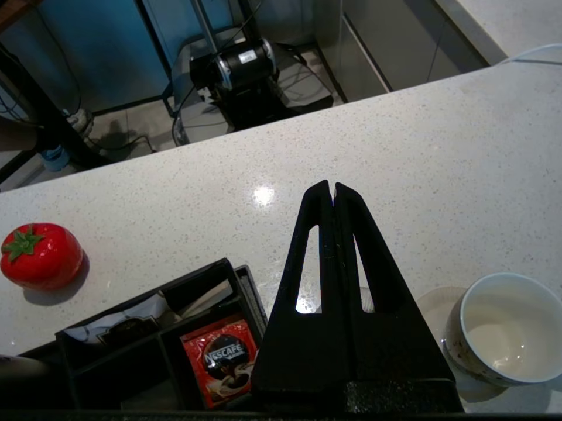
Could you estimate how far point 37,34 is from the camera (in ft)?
4.570

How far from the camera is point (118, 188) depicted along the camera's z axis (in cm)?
52.7

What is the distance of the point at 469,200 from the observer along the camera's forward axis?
47.2cm

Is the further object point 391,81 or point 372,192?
point 391,81

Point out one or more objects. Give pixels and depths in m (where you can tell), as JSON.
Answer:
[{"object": "red sachet", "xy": [222, 357], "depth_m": 0.356}, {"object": "white cup", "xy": [512, 327], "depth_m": 0.337}, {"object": "tea bag", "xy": [365, 301]}]

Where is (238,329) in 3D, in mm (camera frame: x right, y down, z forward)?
(-41, 112, 357)

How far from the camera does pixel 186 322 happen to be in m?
0.340

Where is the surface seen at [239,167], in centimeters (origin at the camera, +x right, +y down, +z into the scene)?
(-5.8, -5.9, 52.9)

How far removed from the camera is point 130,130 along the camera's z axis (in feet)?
5.411

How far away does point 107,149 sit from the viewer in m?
1.614

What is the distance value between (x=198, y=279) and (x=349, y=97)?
4.311ft

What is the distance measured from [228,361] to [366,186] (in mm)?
272

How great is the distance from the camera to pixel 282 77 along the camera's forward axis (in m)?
1.456

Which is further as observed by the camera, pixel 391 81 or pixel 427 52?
pixel 391 81

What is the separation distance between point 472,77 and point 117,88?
1.495 m

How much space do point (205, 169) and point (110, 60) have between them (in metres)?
1.273

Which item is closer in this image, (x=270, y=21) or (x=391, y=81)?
(x=391, y=81)

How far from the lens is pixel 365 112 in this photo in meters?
0.559
